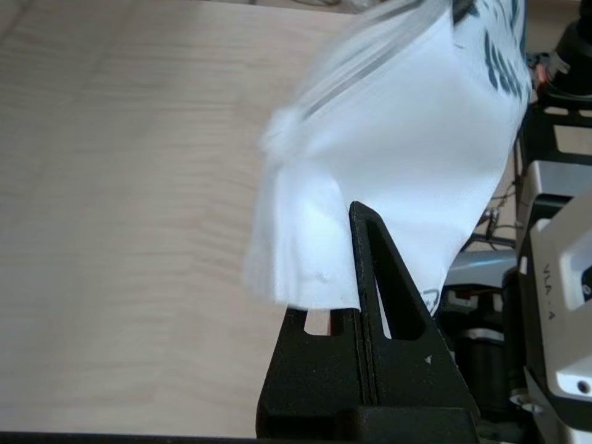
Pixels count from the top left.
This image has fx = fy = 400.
Operator: What's the z-distance of the point at (208, 189) from the camera in centimetres? Answer in a sentence.
Robot: The camera is separated from the point at (208, 189) by 30 cm.
Operator: How do the point at (197, 355) and the point at (27, 99) compare, which is closer to the camera? Answer in a sentence.
Robot: For the point at (197, 355) versus the point at (27, 99), closer to the camera is the point at (197, 355).
Operator: What's the distance to the point at (120, 317) from the camera position in centimetres? Answer in a sentence.
Robot: In this image, the depth of the point at (120, 317) is roughly 25 cm.
